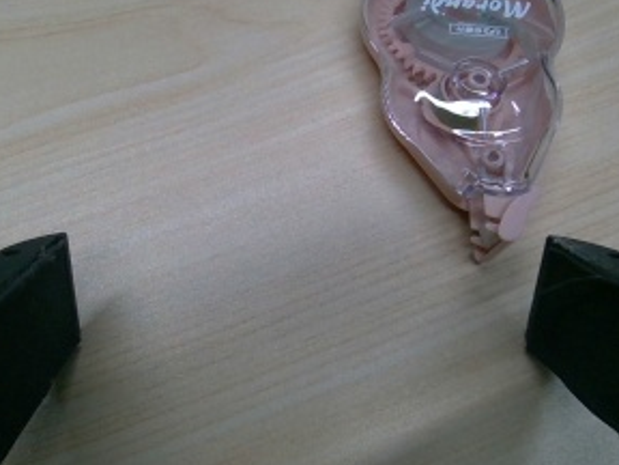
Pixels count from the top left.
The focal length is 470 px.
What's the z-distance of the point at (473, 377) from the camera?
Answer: I'd estimate 0.100 m.
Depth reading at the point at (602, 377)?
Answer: Roughly 0.078 m from the viewpoint.
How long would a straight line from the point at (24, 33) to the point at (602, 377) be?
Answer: Straight line: 0.163 m.
